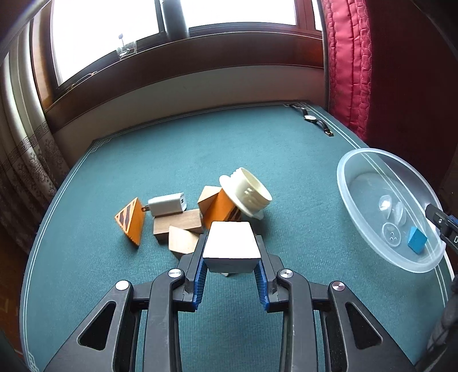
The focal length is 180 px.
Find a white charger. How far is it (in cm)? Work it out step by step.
Location: (174, 203)
Edges: (162, 195), (165, 215)
Size in pixels = √((165 − 162)² + (215 − 195)²) = 20 px
Actual size ≈ 2.4 cm
Depth = focal length × actual size / size in pixels = 180 × 2.4 / 20 = 21.6 cm
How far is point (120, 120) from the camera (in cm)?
46.4
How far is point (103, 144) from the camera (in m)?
0.439
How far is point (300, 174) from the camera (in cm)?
25.3
